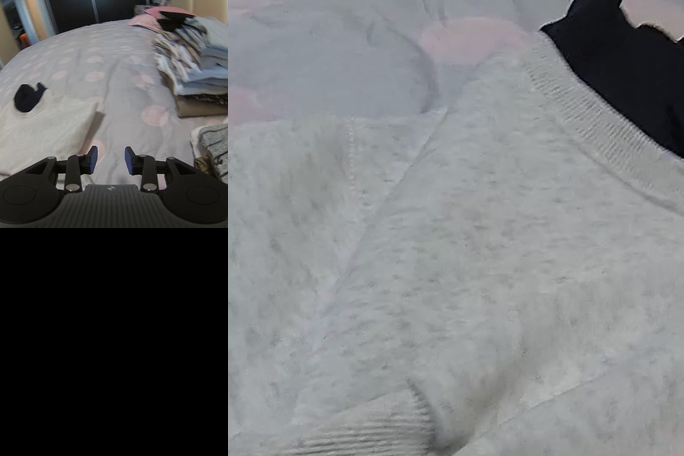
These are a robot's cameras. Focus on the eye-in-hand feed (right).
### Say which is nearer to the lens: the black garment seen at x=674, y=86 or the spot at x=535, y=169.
the spot at x=535, y=169

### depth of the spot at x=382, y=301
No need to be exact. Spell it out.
twenty centimetres

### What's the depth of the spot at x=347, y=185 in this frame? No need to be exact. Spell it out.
twenty-five centimetres

